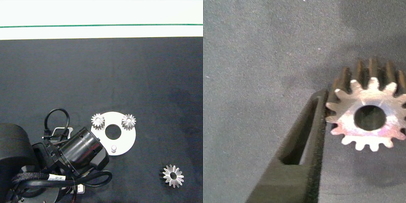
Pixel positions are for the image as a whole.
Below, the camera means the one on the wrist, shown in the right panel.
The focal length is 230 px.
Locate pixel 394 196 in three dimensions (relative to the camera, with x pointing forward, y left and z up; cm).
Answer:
(16.3, -6.8, -7.3)

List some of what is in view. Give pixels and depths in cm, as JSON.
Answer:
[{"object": "smaller gear", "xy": [371, 113], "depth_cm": 11.5}]

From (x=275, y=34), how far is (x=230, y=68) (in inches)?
1.31

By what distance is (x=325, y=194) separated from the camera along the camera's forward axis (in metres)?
0.178

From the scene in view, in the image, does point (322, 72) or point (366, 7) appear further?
point (322, 72)

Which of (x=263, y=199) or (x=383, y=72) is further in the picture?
(x=383, y=72)

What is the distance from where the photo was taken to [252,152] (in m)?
0.167

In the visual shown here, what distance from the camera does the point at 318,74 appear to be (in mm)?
122

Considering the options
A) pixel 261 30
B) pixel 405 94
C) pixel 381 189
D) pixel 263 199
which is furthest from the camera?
pixel 381 189

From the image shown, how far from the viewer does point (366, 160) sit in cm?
14.9

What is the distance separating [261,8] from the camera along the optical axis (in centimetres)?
11.1

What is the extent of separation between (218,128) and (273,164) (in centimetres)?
9.3

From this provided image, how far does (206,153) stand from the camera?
0.582 ft

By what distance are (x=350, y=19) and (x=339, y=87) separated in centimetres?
3.2

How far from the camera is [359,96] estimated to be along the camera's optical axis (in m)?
0.103

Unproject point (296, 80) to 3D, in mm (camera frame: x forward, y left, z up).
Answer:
(127, 3, 12)

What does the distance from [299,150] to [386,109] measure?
0.046m

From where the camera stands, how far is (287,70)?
0.125 metres
